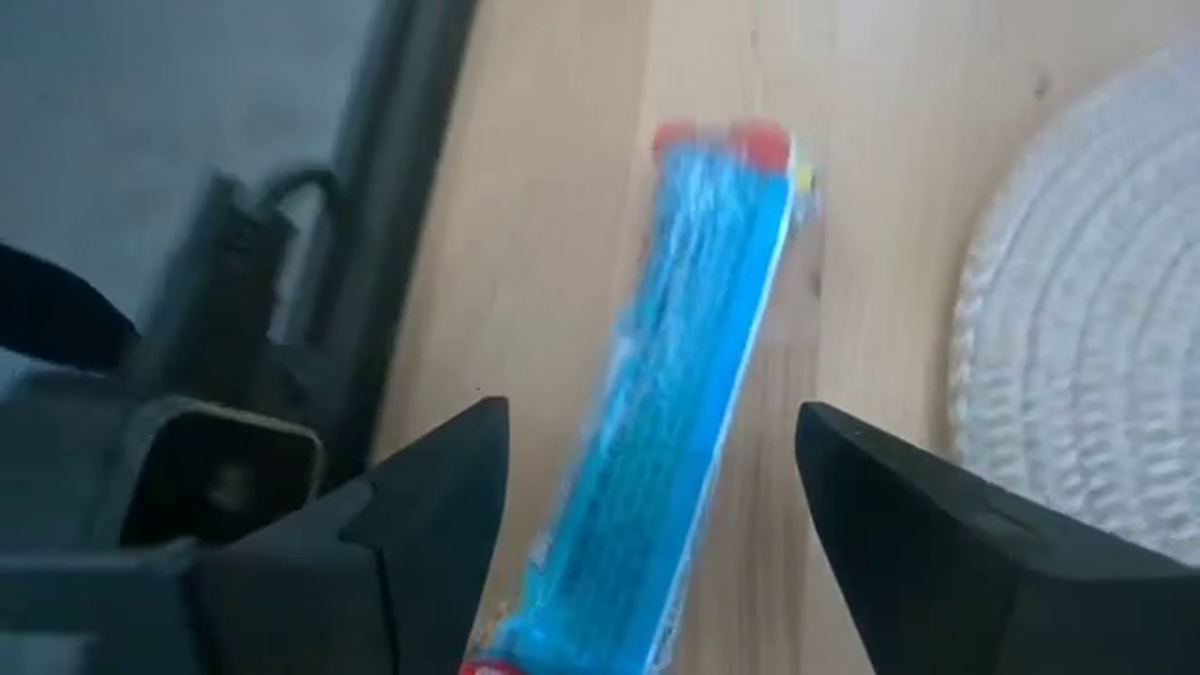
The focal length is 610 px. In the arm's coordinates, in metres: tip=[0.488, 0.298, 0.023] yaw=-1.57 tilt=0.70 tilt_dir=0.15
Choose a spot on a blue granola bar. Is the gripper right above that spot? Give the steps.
Blue granola bar: pixel (685, 375)
Where the gripper would land: (656, 441)
Gap right in the image ~ 0.006 m
Gap up in the image ~ 0.010 m
Image right, in the arm's axes = (cos(yaw), sin(yaw)) = (cos(-1.57), sin(-1.57)) = (0.001, -1.000)
Image up, in the arm's axes = (-sin(yaw), cos(yaw)) = (1.000, 0.001)
Move = gap right * image right + gap up * image up = 0.006 * (0.001, -1.000) + 0.010 * (1.000, 0.001) = (0.010, -0.006) m
Goal = tip + move = (0.488, 0.298) + (0.010, -0.006) = (0.498, 0.292) m
Distance to move = sqrt(0.010**2 + (-0.006)**2) = 0.012 m
Lined up (within 0.02 m)? 0.012 < 0.02, so yes
